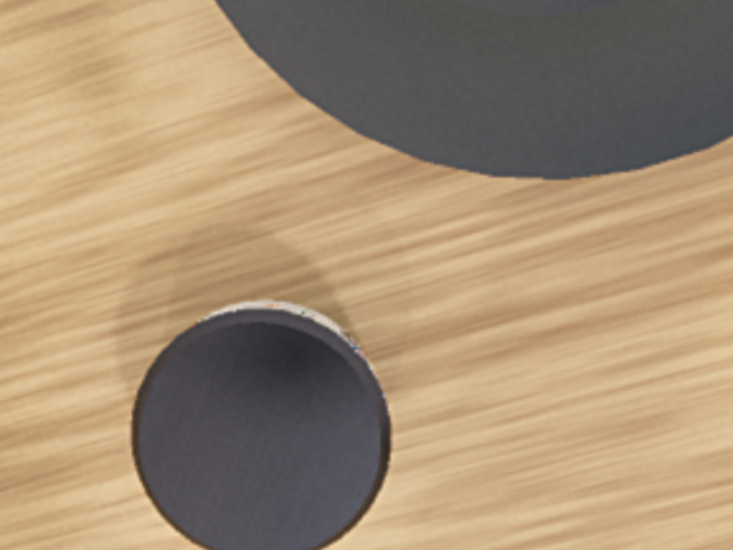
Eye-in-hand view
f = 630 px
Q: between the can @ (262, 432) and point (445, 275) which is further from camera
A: point (445, 275)
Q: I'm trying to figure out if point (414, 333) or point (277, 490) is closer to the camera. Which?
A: point (277, 490)
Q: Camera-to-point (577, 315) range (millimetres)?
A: 237
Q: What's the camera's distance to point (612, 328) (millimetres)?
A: 238
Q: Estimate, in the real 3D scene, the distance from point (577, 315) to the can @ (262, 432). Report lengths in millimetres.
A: 119
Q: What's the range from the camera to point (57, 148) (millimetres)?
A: 219
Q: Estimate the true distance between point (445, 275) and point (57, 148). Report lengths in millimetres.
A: 147
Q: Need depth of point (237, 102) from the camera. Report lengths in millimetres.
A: 224
